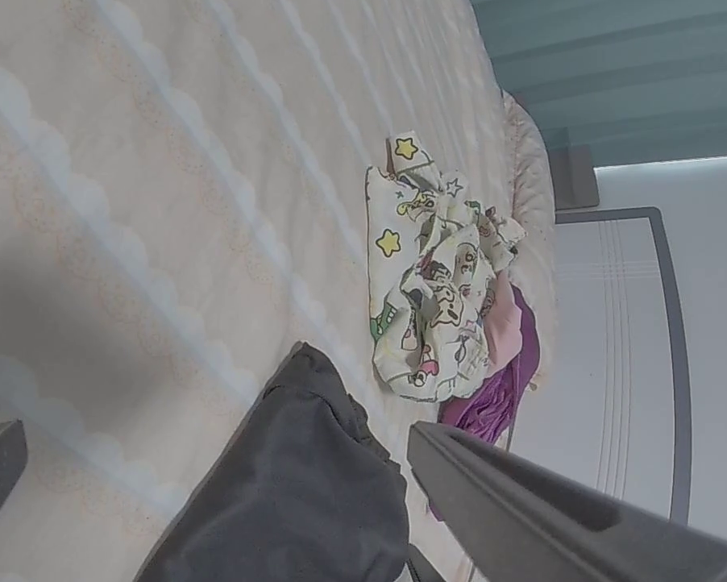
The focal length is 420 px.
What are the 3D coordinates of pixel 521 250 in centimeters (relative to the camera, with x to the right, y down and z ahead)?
(33.2, -7.7, 89.2)

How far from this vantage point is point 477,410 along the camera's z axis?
21.76 inches

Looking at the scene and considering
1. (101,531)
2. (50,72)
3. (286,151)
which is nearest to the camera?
(50,72)

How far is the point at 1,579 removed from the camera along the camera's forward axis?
11.1 cm

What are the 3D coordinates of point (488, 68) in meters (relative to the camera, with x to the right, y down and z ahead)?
(0.357, -0.559, 1.035)

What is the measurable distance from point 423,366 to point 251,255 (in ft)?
0.678

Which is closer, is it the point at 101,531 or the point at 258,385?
the point at 101,531

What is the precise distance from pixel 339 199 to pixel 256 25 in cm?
14.5

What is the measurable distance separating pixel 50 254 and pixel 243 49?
177 millimetres

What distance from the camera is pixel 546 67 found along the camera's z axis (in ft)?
4.657

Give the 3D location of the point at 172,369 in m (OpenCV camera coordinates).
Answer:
(-0.091, 0.041, 0.190)

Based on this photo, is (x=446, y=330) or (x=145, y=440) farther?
(x=446, y=330)

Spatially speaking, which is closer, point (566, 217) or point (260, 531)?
point (260, 531)

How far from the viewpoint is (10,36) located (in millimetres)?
103

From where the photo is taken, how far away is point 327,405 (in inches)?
10.71

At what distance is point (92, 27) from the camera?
13.6 centimetres

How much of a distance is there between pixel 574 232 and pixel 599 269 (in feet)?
0.572

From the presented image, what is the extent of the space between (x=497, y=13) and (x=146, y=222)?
1556mm

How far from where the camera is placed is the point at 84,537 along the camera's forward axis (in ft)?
0.484

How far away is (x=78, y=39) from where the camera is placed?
13.1cm

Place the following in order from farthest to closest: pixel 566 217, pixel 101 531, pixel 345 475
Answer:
pixel 566 217
pixel 345 475
pixel 101 531

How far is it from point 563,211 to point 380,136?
127.2 cm

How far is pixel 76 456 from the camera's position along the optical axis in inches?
5.71
